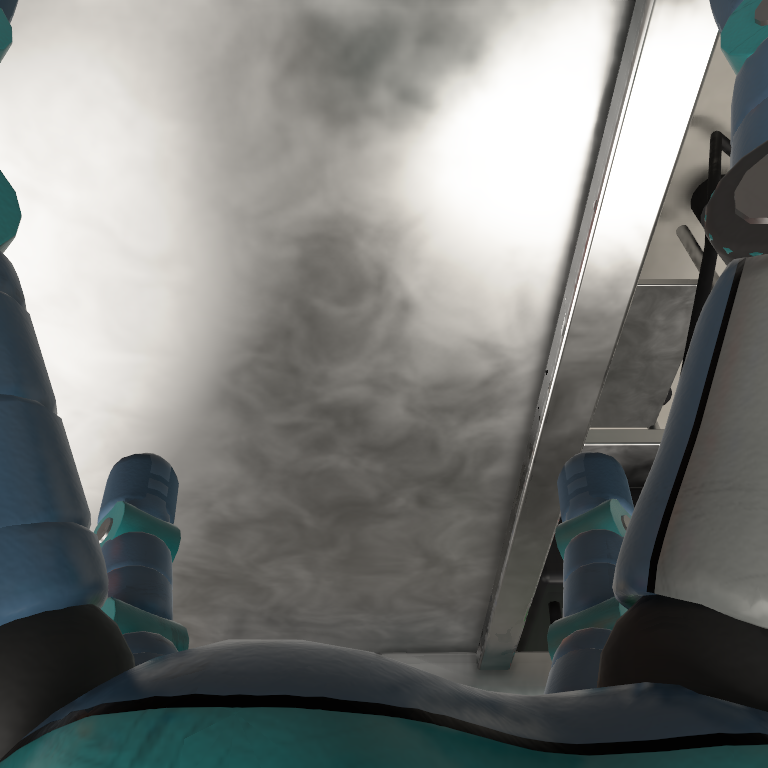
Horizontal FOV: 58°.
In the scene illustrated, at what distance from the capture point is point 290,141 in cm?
38.6

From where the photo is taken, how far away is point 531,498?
581mm

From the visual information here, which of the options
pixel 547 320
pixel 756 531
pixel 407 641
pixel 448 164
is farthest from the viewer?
pixel 407 641

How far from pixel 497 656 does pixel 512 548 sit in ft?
0.741

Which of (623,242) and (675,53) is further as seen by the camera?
(623,242)

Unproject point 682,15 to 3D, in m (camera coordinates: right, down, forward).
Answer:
(0.140, -0.172, 0.321)

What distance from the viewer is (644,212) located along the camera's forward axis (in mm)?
393

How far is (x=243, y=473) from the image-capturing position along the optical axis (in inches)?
23.27

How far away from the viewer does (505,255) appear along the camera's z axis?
441 mm

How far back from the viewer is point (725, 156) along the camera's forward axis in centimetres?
136.4

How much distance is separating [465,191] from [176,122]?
0.168m

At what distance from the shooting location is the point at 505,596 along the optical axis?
0.695m

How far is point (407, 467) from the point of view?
589mm

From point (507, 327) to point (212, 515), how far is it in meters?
0.329

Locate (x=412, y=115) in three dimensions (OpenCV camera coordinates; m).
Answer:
(0.016, -0.147, 0.377)

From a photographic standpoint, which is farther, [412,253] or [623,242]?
[412,253]

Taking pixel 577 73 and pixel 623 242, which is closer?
pixel 577 73

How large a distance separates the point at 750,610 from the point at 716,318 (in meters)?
0.024

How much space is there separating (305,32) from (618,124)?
6.60 inches

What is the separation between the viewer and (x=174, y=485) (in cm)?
15.6

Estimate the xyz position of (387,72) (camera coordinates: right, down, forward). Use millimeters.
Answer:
(2, -164, 361)

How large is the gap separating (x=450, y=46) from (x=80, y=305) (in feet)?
0.950

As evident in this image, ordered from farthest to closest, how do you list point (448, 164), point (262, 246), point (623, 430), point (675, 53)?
point (623, 430) > point (262, 246) > point (448, 164) > point (675, 53)
